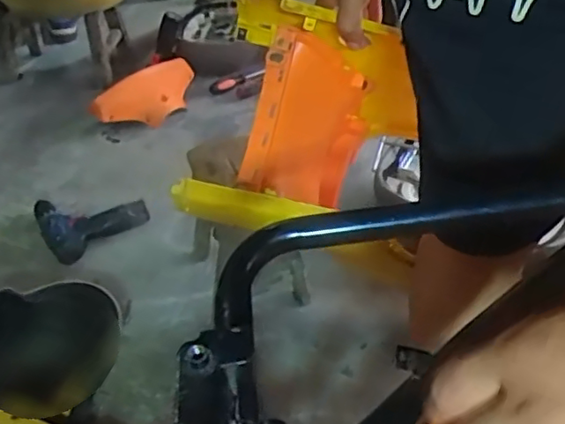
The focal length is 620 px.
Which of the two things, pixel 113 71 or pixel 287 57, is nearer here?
pixel 287 57

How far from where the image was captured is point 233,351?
0.273 m

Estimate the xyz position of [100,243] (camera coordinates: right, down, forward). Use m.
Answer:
(-0.359, 0.060, 1.240)

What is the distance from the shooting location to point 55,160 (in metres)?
1.437

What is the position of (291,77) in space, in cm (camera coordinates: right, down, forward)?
(1.1, -16.6, 74.6)

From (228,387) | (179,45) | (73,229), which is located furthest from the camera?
(179,45)

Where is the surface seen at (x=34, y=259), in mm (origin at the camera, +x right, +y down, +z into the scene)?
(-457, 85, 1170)

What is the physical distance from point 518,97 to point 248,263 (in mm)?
263

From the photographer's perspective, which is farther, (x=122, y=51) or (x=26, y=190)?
(x=122, y=51)

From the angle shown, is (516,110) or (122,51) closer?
(516,110)

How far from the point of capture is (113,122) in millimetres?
1597

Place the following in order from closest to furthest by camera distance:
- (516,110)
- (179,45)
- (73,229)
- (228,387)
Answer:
(228,387)
(516,110)
(73,229)
(179,45)

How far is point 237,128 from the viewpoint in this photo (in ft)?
4.852

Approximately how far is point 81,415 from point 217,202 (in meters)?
0.468

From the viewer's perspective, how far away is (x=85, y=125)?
159.4cm

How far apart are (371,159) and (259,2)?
20.47 inches

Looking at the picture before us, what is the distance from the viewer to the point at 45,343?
0.975m

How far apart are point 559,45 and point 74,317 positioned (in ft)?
2.746

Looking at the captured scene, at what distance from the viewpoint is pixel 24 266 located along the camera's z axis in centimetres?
115.2

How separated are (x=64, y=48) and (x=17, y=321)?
1.294 m

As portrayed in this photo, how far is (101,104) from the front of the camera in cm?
154.0

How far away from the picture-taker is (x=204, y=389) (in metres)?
0.262

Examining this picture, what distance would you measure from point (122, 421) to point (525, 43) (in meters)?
0.779
